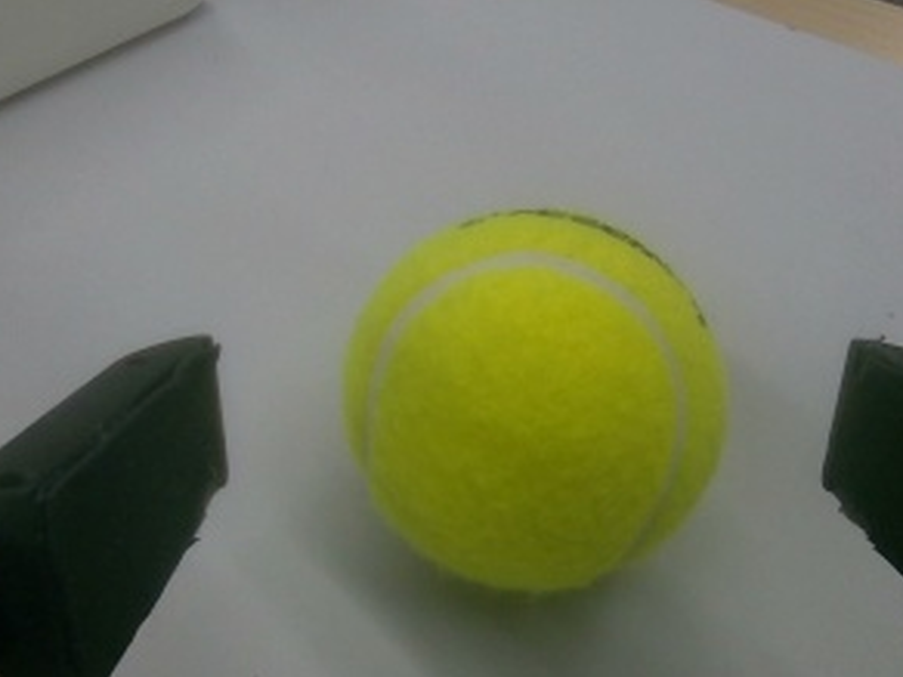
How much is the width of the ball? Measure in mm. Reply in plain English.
Just about 59 mm.
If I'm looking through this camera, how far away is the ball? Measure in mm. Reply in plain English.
About 95 mm.
